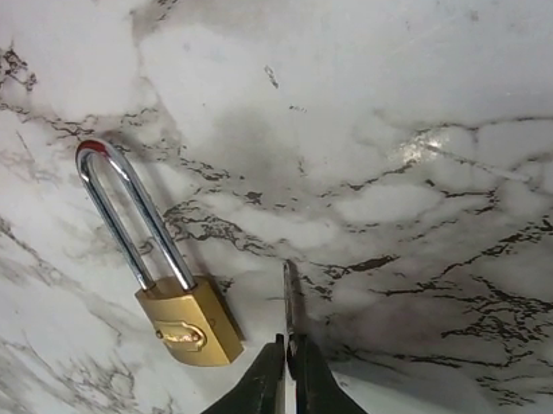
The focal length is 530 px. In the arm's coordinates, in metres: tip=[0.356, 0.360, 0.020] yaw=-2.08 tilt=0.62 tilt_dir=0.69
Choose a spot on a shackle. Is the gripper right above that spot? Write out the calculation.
Shackle: at (90, 147)
Going straight down, the gripper lands at: (301, 344)
Gap right in the picture ~ -0.060 m
Gap up in the picture ~ 0.050 m
Picture right, in the arm's axes = (cos(yaw), sin(yaw)) = (cos(-2.08), sin(-2.08)) = (-0.487, -0.873)
Picture up, in the arm's axes = (-sin(yaw), cos(yaw)) = (0.873, -0.487)
Move = gap right * picture right + gap up * picture up = -0.060 * (-0.487, -0.873) + 0.050 * (0.873, -0.487) = (0.073, 0.028) m
New position = tip + move = (0.356, 0.360) + (0.073, 0.028) = (0.429, 0.388) m
Distance to move = sqrt(0.073**2 + 0.028**2) = 0.078 m
Lined up (within 0.02 m)? 0.078 >= 0.02, so no
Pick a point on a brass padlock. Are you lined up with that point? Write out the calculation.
Brass padlock: at (183, 307)
Going straight down, the gripper lands at: (301, 344)
Gap right in the picture ~ -0.033 m
Gap up in the picture ~ 0.007 m
Picture right, in the arm's axes = (cos(yaw), sin(yaw)) = (cos(-2.08), sin(-2.08)) = (-0.487, -0.873)
Picture up, in the arm's axes = (-sin(yaw), cos(yaw)) = (0.873, -0.487)
Move = gap right * picture right + gap up * picture up = -0.033 * (-0.487, -0.873) + 0.007 * (0.873, -0.487) = (0.022, 0.025) m
New position = tip + move = (0.356, 0.360) + (0.022, 0.025) = (0.378, 0.385) m
Distance to move = sqrt(0.022**2 + 0.025**2) = 0.033 m
Lined up (within 0.02 m)? 0.033 >= 0.02, so no
